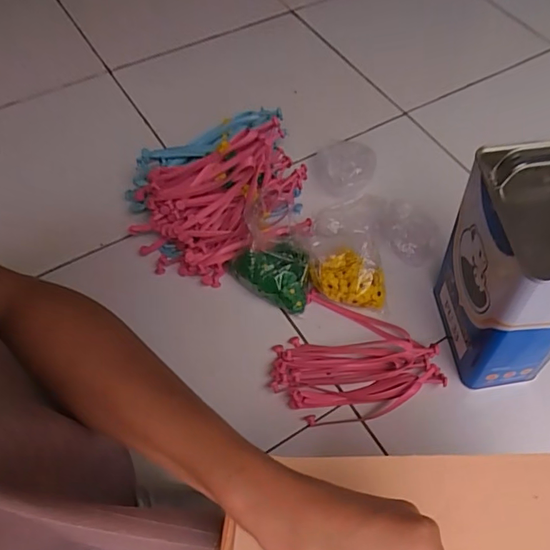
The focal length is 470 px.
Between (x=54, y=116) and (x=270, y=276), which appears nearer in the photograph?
(x=270, y=276)

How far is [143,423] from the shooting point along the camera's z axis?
0.240 m

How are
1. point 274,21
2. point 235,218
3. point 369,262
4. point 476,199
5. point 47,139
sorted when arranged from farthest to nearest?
1. point 274,21
2. point 47,139
3. point 235,218
4. point 369,262
5. point 476,199

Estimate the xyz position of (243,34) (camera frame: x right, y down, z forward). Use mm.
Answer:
(-44, -454, 1009)

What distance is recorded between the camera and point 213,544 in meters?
0.284

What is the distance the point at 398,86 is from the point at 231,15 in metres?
0.431

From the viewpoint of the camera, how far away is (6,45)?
1.064 m

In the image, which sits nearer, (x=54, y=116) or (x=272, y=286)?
(x=272, y=286)

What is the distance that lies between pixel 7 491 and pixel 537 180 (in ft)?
1.584

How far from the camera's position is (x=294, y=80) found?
1027mm

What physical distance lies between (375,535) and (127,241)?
612 mm

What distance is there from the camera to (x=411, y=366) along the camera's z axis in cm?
54.9

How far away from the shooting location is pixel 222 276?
2.238ft

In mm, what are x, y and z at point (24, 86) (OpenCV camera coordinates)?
(-453, -343, 1051)

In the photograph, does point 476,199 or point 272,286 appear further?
point 272,286

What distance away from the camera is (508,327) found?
42.4 centimetres

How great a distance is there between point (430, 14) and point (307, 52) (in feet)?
1.067

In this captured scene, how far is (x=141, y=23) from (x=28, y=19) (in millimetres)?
290

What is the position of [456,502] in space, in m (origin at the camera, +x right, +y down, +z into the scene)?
(0.117, 0.146, 0.268)

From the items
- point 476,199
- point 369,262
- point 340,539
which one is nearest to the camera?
point 340,539

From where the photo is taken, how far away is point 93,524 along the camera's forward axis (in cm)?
21.8

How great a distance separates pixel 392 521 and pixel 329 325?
430mm

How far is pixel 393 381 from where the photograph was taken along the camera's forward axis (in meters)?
0.545
